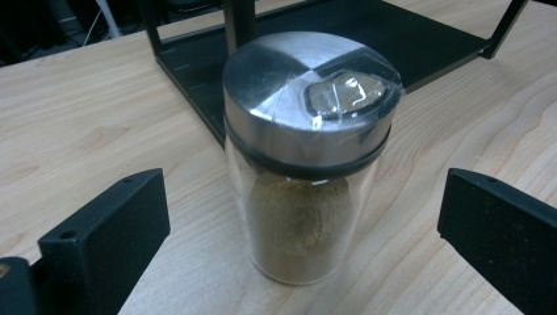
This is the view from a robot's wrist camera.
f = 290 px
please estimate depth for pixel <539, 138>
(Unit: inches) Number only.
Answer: 8.3
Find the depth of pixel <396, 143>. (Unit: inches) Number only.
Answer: 8.2
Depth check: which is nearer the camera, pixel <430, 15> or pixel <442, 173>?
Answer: pixel <442, 173>
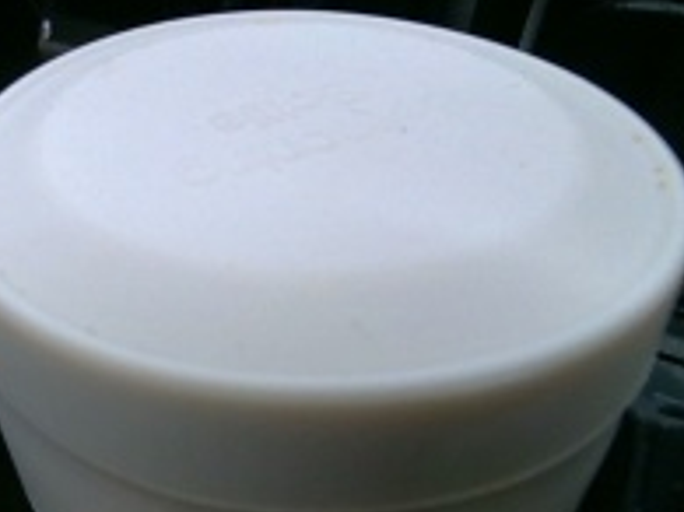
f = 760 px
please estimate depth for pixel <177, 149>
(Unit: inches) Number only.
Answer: 2.6
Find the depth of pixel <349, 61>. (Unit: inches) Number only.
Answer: 3.2
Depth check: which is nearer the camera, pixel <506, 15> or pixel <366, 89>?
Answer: pixel <366, 89>
